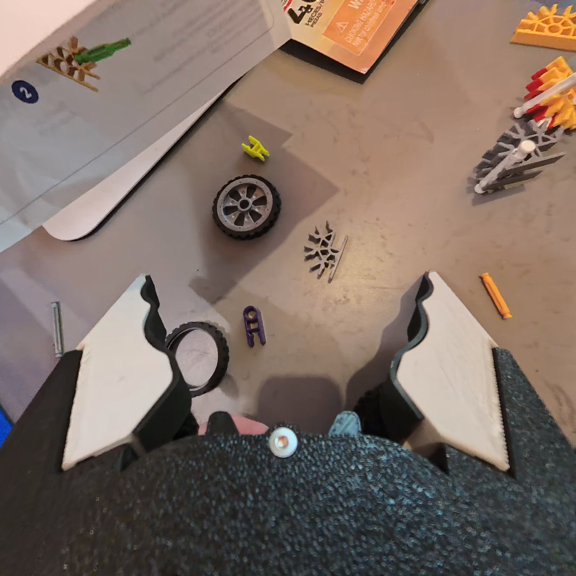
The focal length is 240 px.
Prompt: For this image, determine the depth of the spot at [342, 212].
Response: Approximately 155 millimeters.

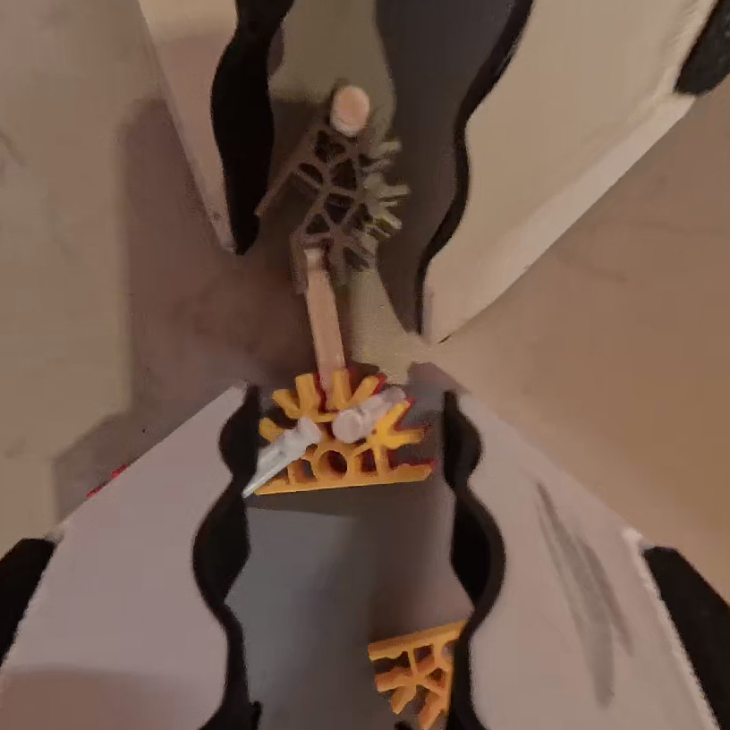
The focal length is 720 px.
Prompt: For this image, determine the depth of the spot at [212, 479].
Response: Approximately 103 millimeters.

